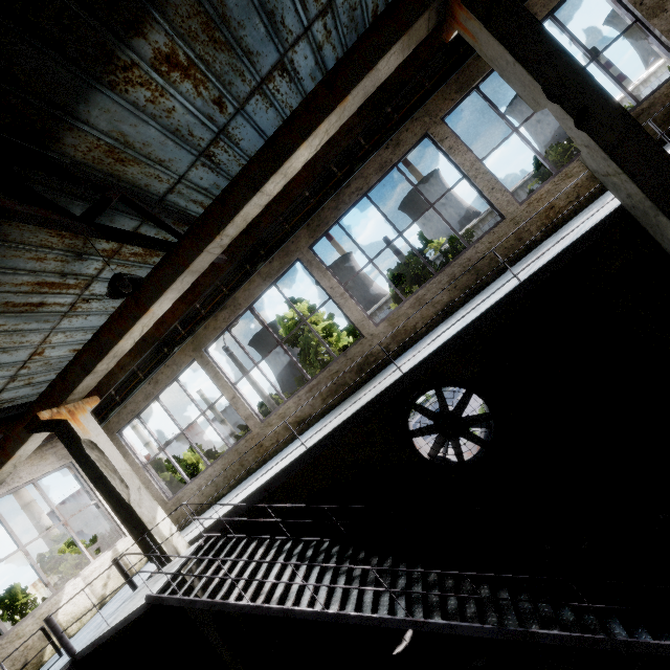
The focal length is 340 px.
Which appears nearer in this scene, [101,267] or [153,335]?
[101,267]

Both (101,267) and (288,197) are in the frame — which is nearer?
(101,267)

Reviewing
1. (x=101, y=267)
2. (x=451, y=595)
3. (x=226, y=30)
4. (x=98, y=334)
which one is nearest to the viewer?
(x=451, y=595)

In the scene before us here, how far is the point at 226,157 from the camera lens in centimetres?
680

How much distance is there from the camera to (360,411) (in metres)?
6.01

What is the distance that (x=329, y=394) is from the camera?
8617mm

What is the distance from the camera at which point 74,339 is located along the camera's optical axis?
328 inches

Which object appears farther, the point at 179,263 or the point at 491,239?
the point at 491,239

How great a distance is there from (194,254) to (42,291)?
3331mm

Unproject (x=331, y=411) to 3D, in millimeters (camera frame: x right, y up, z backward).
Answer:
(-94, -1976, -8602)

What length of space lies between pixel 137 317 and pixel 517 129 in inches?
339

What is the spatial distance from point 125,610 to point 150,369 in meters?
5.84

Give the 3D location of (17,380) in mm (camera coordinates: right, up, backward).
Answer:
(-7684, -1101, -8102)

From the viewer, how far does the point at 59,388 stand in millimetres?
6625

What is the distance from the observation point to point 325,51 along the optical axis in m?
6.30

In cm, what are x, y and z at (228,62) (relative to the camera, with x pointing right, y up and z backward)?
(-165, 425, -521)

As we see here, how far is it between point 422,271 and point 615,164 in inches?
661

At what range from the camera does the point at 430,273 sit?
69.4 ft

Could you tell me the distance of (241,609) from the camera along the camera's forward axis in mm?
4457

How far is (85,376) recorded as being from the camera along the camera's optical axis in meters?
6.45

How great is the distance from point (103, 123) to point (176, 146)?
124 cm

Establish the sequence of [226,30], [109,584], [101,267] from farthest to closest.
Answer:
[109,584] → [101,267] → [226,30]

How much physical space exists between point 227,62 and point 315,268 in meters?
4.26
